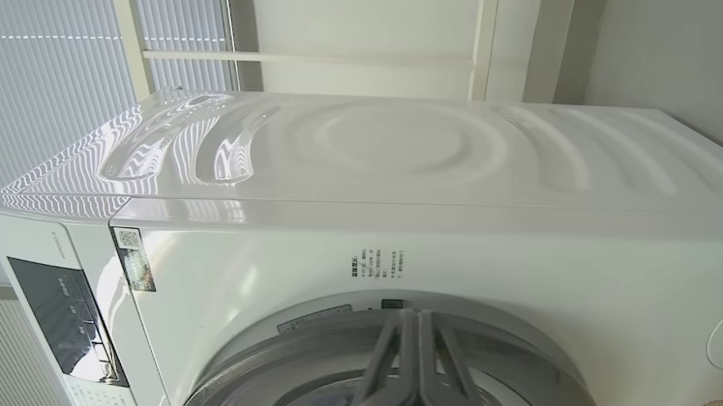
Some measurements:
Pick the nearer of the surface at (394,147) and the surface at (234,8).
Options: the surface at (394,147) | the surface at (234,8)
the surface at (394,147)
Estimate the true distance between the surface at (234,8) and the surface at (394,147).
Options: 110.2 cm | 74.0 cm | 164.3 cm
74.0 cm
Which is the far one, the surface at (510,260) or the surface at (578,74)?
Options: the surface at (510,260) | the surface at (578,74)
the surface at (578,74)
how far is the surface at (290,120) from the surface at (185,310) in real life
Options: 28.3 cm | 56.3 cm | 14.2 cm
28.3 cm
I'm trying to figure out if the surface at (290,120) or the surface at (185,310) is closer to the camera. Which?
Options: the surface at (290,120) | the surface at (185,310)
the surface at (185,310)
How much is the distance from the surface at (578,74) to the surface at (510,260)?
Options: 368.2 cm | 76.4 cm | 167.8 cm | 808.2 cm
76.4 cm
